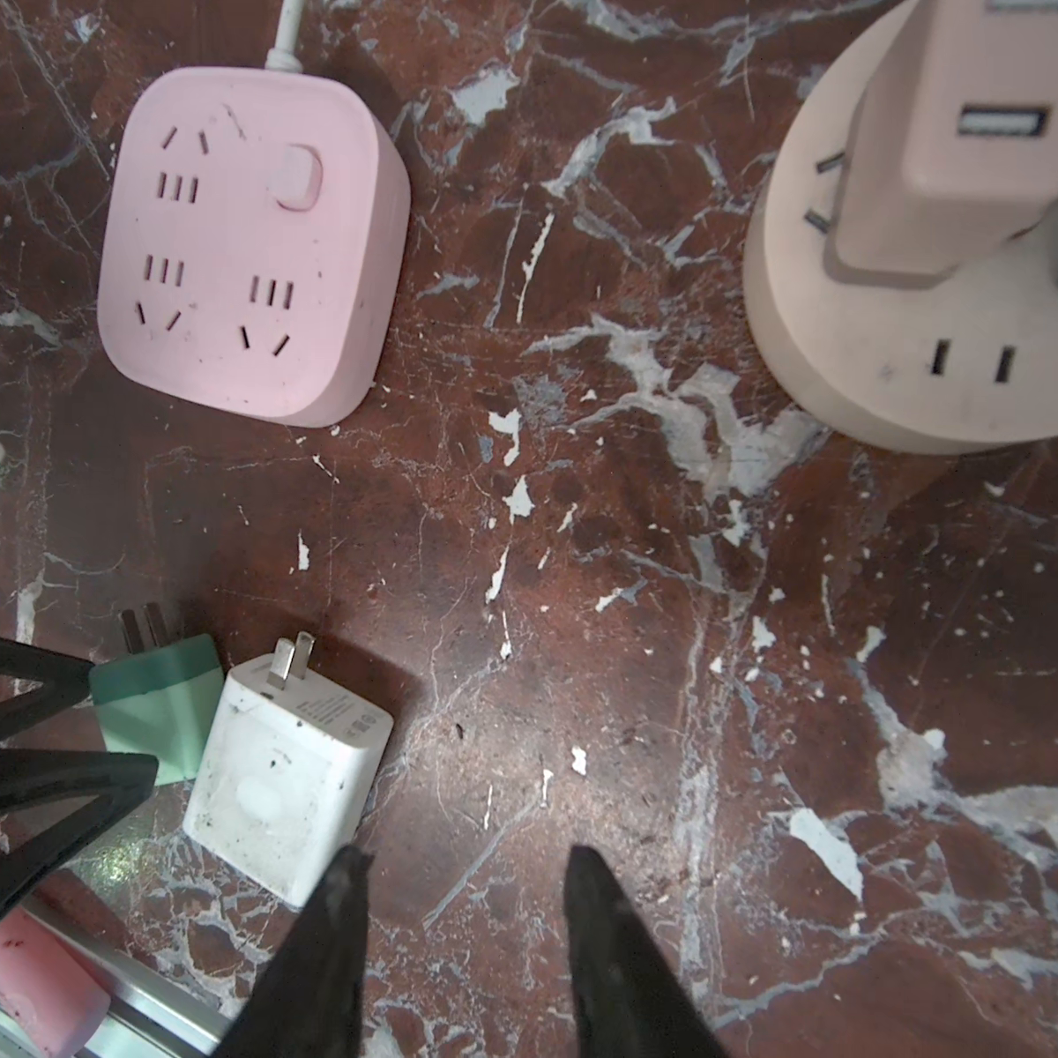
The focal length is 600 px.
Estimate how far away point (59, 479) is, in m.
0.254
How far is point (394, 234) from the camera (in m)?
0.193
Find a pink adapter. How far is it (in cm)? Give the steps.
Position in the image: (260, 196)
Endpoints: (115, 177), (405, 241)
Size in the image = sqrt((405 - 115)**2 + (241 - 177)**2) = 297 px
Physical size ~ 10.1 cm
Depth = focal length * physical size / size in the image = 600 * 10.1 / 297 = 20.4 cm
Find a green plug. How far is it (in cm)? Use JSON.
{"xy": [154, 689], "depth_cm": 21.2}
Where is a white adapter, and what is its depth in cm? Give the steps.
Position in the image: (295, 747)
Endpoints: (209, 738), (367, 793)
Size in the image = sqrt((367 - 209)**2 + (793 - 738)**2) = 167 px
Physical size ~ 5.6 cm
Depth = focal length * physical size / size in the image = 600 * 5.6 / 167 = 20.1 cm
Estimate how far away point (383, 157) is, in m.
0.180
